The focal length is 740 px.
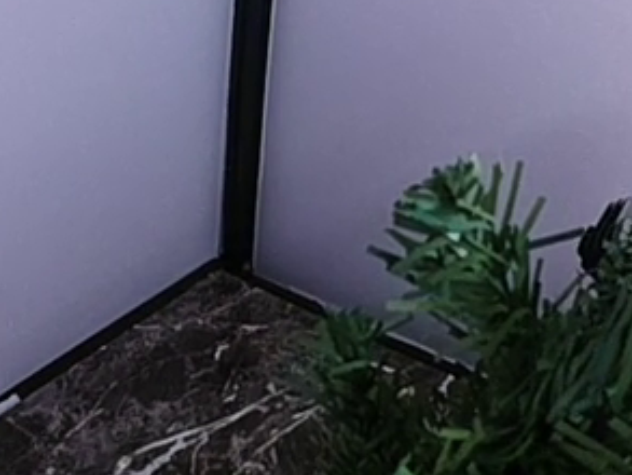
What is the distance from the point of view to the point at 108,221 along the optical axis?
71.8cm

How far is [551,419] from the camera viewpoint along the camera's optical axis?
0.375 feet

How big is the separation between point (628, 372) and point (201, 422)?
573 mm

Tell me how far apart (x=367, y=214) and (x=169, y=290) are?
23.7cm

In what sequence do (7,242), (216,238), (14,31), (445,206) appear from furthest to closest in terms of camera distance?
1. (216,238)
2. (7,242)
3. (14,31)
4. (445,206)

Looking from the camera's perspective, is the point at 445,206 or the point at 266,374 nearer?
the point at 445,206

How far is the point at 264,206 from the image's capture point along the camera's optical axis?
884mm

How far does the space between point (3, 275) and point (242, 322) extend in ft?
0.836

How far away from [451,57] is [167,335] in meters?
0.392

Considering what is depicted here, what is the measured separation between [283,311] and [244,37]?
296mm

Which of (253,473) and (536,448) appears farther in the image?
(253,473)

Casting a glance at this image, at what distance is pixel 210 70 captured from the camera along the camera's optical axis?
0.768 m

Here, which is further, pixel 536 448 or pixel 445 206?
pixel 445 206

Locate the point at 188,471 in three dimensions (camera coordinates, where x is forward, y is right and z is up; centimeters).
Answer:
(58.5, -10.6, -19.2)

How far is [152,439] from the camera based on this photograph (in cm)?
61.1

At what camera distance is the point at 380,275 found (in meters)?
0.825

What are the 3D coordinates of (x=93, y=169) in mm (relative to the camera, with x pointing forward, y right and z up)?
(676, -210, 63)

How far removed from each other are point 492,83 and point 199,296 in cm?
38.2

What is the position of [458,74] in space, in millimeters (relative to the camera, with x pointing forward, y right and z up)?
(678, 134, 153)

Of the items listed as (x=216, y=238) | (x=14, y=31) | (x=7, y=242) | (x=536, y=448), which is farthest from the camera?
(x=216, y=238)

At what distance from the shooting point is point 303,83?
30.81 inches

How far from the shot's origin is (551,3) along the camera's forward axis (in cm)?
60.2

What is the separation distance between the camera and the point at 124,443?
0.604m
